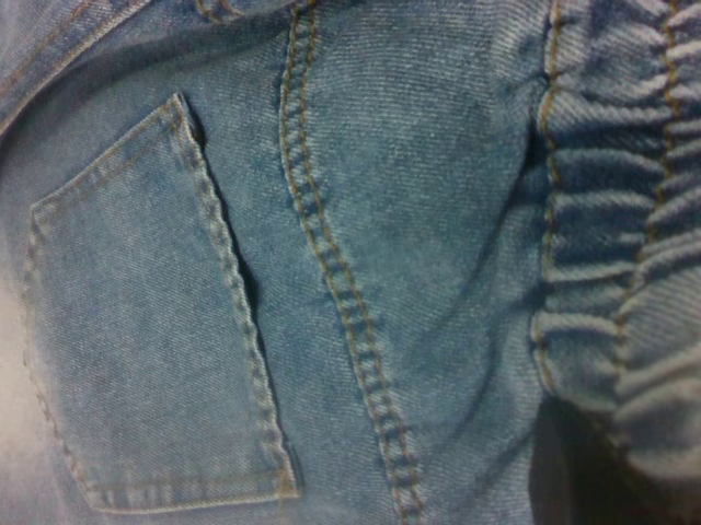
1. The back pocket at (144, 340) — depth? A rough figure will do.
approx. 22 cm
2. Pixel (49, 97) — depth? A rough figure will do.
approx. 21 cm
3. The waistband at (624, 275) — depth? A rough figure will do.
approx. 12 cm
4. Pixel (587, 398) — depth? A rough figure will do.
approx. 12 cm
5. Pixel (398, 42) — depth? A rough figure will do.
approx. 14 cm
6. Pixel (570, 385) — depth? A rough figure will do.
approx. 13 cm
